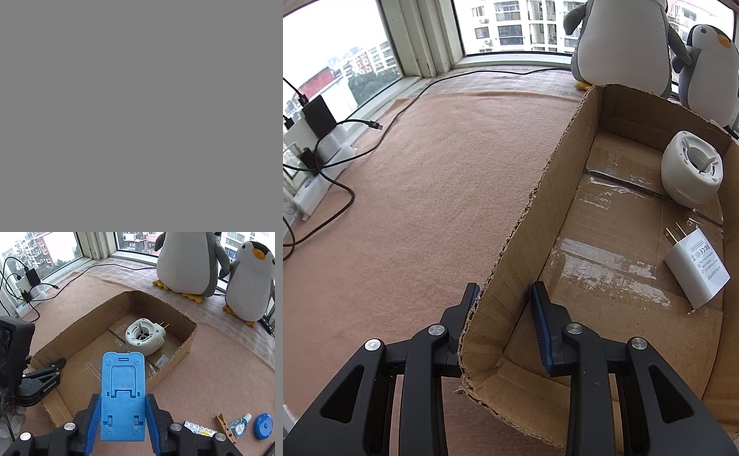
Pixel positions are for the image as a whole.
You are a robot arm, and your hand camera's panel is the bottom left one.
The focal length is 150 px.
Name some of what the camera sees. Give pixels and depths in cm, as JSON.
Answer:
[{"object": "blue phone stand", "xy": [123, 397], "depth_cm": 11.2}, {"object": "cardboard box", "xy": [89, 346], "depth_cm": 30.3}]

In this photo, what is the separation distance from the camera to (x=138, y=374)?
4.75 inches

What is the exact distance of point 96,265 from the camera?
57.3cm

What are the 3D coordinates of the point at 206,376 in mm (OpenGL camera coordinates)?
(128, -56, -251)

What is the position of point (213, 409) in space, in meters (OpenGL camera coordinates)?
(0.131, -0.105, -0.215)

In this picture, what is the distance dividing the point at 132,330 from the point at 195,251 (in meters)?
0.255

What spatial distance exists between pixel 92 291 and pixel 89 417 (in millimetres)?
423

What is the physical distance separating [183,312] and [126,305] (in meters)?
0.139

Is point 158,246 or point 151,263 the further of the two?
point 151,263

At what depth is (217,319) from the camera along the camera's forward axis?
0.340 m

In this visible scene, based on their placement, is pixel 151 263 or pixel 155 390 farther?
pixel 151 263

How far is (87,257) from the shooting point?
59.9 centimetres

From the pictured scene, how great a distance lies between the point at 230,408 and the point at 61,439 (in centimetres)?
26.2

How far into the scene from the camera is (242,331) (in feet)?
1.031

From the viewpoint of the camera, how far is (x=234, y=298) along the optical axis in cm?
31.5

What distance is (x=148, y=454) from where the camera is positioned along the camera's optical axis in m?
0.180

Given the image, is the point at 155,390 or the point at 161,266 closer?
the point at 155,390

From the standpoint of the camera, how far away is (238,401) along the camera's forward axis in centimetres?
21.6
